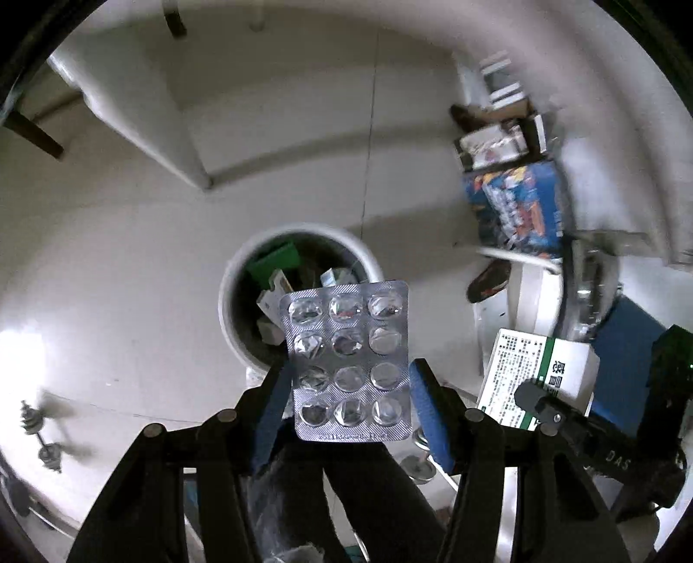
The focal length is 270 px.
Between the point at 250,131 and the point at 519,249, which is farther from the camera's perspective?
the point at 519,249

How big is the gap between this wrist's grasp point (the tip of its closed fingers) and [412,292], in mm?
643

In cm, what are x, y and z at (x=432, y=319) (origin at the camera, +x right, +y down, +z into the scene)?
(25.6, 7.8, 78.9)

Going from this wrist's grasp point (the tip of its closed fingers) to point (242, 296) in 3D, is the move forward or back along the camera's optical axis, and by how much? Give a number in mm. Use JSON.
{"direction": "forward", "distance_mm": 271}

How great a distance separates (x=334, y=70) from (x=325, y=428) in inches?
32.65

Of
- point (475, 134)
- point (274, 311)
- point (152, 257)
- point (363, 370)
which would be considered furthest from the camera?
point (475, 134)

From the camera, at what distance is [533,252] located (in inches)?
24.27

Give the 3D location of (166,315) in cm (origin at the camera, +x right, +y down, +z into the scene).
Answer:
(-43.8, 5.2, 52.9)

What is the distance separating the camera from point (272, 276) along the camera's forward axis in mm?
410

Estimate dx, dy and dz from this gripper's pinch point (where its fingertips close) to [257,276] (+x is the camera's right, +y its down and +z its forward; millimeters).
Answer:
(-148, -63, 280)

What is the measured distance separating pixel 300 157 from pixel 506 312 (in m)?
0.878

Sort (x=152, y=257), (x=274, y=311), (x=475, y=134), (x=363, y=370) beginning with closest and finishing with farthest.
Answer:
(x=363, y=370) < (x=274, y=311) < (x=152, y=257) < (x=475, y=134)

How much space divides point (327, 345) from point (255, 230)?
1.765 ft

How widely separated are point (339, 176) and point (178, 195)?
39.9cm

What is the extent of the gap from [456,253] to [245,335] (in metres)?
0.664

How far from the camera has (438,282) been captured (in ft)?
2.544

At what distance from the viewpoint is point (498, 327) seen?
2.907 feet

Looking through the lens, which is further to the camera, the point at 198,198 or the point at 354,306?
the point at 198,198

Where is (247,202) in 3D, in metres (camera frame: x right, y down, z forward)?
(-0.235, -0.211, 0.560)

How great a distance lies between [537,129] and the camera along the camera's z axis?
496mm

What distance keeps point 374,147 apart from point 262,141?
0.967 ft

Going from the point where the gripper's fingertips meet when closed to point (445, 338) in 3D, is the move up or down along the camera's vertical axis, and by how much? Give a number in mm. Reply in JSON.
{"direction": "down", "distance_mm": 109}

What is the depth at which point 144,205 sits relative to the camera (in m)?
0.469

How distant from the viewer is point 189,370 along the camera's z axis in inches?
22.26

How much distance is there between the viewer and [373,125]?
628 millimetres

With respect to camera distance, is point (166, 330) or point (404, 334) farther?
point (166, 330)

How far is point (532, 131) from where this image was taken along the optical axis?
49.8 cm
